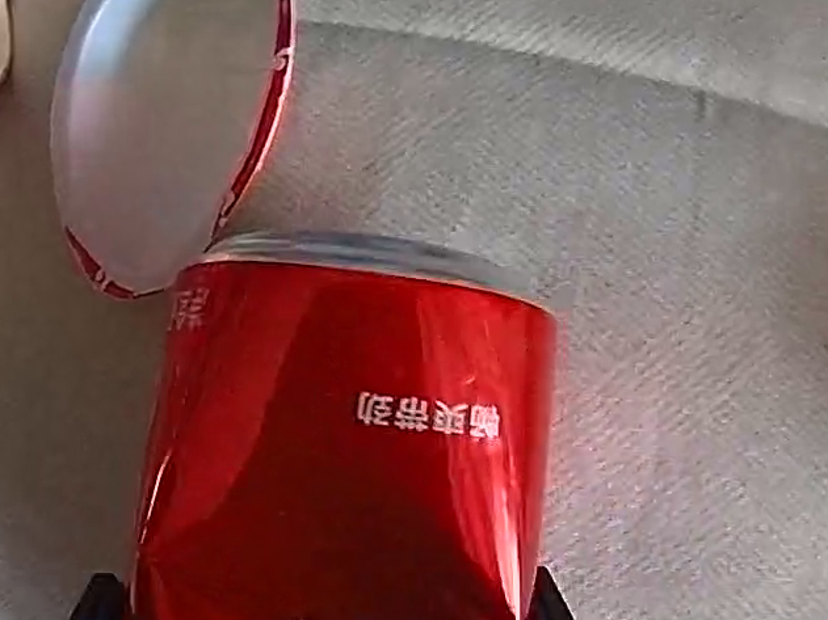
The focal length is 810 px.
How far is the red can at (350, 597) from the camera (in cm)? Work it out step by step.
Real span ≈ 5.0 cm
Edge pixels: (134, 573), (524, 617)
Apparent span = √((524 - 134)² + (617 - 573)²) = 392 px
Distance = focal length × real span / apparent span = 810 × 5.0 / 392 = 10.3 cm
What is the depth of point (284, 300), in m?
0.096
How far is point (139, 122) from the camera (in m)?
0.145
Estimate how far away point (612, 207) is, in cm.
14.3
